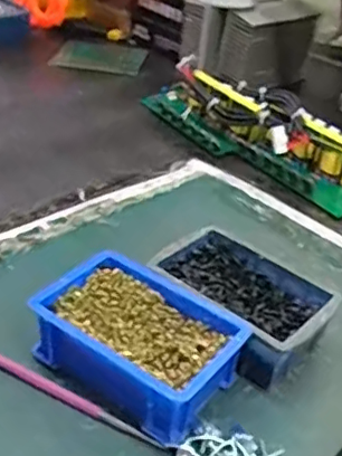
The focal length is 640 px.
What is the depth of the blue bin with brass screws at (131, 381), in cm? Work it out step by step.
Edge pixels: (50, 283), (215, 394)
Actual span ≈ 15.3 cm
Span in the image = √((215 - 50)² + (394 - 283)²) = 199 px
Depth = focal length · actual span / span in the image = 640 · 15.3 / 199 = 49.2 cm
